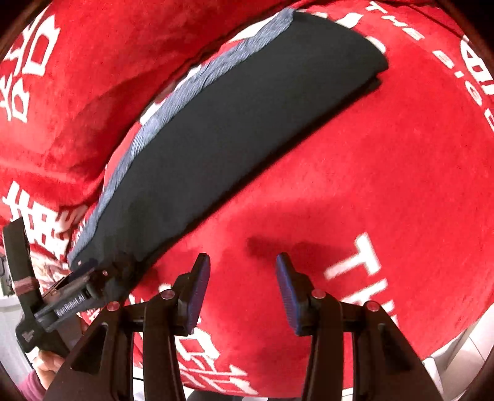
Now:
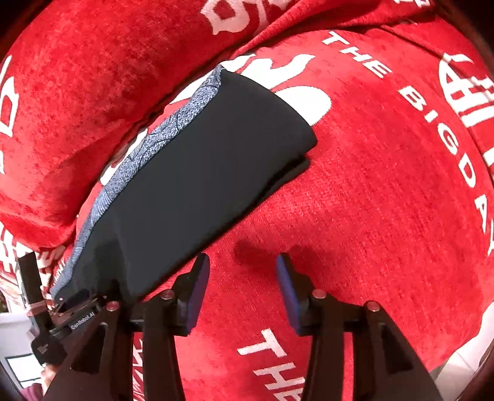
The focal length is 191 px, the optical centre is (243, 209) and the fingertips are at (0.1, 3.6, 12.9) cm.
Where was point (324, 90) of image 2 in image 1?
[379, 40]
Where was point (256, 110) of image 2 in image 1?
[333, 39]
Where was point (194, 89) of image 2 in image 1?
[254, 30]
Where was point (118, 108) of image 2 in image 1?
[176, 39]
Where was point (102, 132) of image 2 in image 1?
[153, 62]
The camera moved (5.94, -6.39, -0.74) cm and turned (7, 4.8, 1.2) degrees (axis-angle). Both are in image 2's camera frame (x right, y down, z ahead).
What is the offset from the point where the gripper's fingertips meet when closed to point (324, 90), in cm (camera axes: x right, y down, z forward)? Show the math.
In image 1: (379, 40)
Lens distortion: too large to triangulate
Depth by eye ≈ 14.3 cm
Right of the camera ≈ 7.7 cm
Down from the camera ≈ -11.3 cm
From the fingertips = (right, down, depth) - fingertips = (7.7, -11.3, 14.3) - (0.1, 3.6, 12.9) = (7.6, -14.9, 1.4) cm
Would the fingertips close on that exact spot? no
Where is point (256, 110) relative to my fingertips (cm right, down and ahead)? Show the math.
In image 1: (333, 39)
Lens distortion: too large to triangulate
Depth by eye ≈ 14.1 cm
Right of the camera ≈ 1.1 cm
Down from the camera ≈ -8.1 cm
From the fingertips = (right, down, depth) - fingertips = (1.1, -8.1, 14.1) - (0.1, 3.6, 12.9) = (1.0, -11.7, 1.2) cm
Would the fingertips close on that exact spot? no
